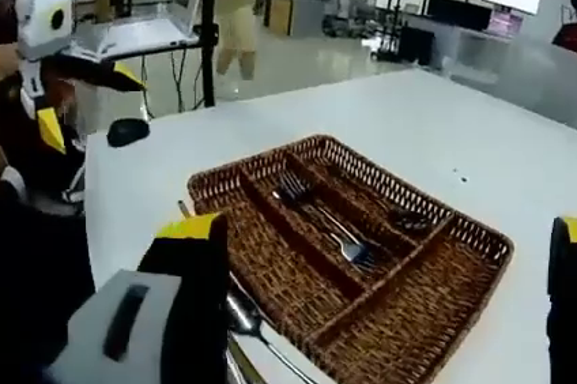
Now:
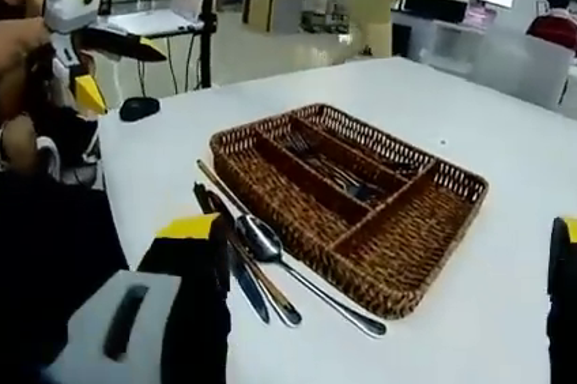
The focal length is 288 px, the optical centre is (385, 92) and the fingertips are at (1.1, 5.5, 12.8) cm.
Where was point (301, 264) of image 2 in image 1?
[283, 340]
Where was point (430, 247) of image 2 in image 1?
[438, 324]
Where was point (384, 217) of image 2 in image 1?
[384, 291]
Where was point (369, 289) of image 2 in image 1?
[360, 377]
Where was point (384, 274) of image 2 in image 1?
[379, 358]
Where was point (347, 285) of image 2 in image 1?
[333, 371]
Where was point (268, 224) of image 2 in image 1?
[246, 290]
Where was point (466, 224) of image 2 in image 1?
[486, 296]
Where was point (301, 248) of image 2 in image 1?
[282, 324]
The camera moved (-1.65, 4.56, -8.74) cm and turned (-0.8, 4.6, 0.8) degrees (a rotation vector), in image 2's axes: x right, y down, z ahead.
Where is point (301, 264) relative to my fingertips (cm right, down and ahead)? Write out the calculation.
Match in image 1: (283, 340)
Lens distortion: too large to triangulate
Depth by eye ≈ 26.5 cm
Right of the camera ≈ -9.2 cm
Down from the camera ≈ 19.0 cm
From the fingertips = (right, down, depth) - fingertips = (-9.2, 19.0, 26.5) - (1.1, 5.5, 12.8) = (-10.3, 13.5, 13.7) cm
Would the fingertips close on that exact spot? no
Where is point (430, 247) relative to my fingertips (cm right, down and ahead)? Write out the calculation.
Match in image 1: (438, 324)
Lens distortion: too large to triangulate
Depth by eye ≈ 31.7 cm
Right of the camera ≈ 5.6 cm
Down from the camera ≈ 19.2 cm
From the fingertips = (right, down, depth) - fingertips = (5.6, 19.2, 31.7) - (1.1, 5.5, 12.8) = (4.5, 13.7, 18.9) cm
Would the fingertips close on that exact spot? no
